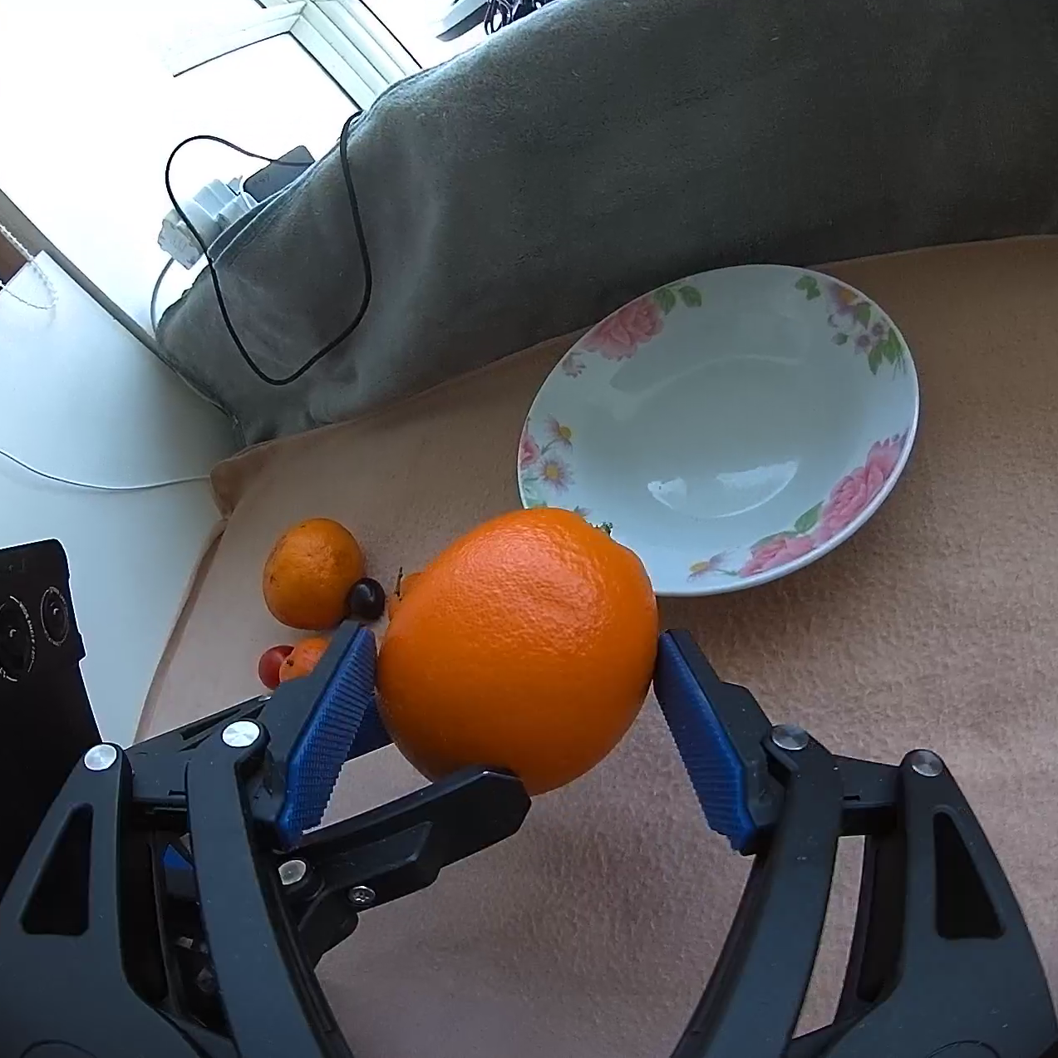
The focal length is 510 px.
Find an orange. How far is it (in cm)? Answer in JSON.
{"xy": [517, 654], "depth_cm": 9.5}
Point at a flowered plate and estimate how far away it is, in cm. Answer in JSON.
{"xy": [735, 418], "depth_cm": 21.0}
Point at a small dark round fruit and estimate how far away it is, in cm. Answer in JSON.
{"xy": [365, 602], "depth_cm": 27.8}
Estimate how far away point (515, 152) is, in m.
0.200
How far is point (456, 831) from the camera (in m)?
0.085
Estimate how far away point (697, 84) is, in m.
0.154
